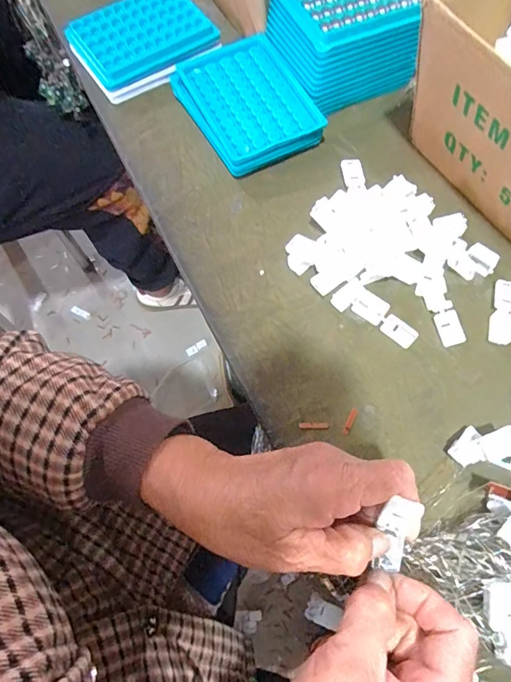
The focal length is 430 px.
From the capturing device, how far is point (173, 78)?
0.431 metres

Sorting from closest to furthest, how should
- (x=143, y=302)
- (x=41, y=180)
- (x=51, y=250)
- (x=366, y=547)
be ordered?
(x=366, y=547) < (x=41, y=180) < (x=143, y=302) < (x=51, y=250)

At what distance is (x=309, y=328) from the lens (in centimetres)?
35.3

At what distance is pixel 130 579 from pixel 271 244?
0.301m

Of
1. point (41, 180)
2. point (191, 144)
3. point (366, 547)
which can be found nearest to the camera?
point (366, 547)

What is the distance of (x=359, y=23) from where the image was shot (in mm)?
380

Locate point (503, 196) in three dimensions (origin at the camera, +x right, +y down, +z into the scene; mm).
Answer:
(198, -115, 353)

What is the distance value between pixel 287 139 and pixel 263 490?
1.012 ft

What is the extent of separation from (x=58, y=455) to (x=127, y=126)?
1.084 feet

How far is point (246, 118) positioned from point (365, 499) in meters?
0.351

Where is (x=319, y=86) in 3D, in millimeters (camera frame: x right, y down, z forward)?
(59, -232, 410)

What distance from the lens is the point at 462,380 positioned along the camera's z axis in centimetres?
33.5

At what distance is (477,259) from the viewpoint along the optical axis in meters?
0.370

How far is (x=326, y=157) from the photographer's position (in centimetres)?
42.0

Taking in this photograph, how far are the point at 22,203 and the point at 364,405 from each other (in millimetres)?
605

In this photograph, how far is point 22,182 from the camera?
654mm

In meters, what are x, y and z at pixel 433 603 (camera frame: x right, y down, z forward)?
(0.091, 0.134, 0.215)

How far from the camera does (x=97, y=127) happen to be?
24.65 inches

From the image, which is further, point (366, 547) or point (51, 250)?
point (51, 250)

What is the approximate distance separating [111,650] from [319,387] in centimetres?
22.5

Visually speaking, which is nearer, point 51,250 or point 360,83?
point 360,83

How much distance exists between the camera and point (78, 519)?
1.175ft

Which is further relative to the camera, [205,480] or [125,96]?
[125,96]
